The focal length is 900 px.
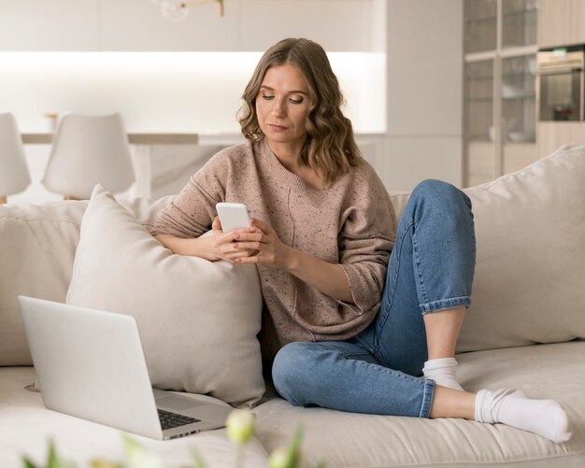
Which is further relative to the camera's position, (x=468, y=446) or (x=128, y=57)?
(x=128, y=57)

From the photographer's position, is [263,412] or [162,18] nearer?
[263,412]

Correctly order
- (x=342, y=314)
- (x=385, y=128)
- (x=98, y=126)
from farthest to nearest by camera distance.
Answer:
(x=385, y=128), (x=98, y=126), (x=342, y=314)

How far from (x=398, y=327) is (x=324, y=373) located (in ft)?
0.89

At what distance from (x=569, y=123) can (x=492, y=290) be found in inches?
128

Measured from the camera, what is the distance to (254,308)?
6.07 ft

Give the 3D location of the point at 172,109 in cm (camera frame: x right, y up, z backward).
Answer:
(-94, 97, -708)

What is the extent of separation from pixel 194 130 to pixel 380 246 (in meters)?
5.27

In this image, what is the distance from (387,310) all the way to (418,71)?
487cm

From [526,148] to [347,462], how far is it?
4518 millimetres

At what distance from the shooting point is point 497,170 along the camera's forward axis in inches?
239

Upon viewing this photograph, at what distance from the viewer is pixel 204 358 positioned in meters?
1.75

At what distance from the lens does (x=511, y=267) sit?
2.13m

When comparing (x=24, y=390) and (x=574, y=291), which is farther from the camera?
(x=574, y=291)

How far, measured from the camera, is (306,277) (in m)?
1.89

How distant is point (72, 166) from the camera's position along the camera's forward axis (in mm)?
5000

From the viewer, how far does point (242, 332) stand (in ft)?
5.89

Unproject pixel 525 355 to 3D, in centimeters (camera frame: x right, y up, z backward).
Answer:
(53, -28, -205)

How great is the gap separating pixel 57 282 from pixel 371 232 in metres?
0.70

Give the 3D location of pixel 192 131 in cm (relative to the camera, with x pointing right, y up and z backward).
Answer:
(-78, 80, -706)

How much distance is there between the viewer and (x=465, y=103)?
6.69m

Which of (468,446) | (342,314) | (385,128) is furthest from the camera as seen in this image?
(385,128)

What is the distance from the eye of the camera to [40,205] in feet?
6.76
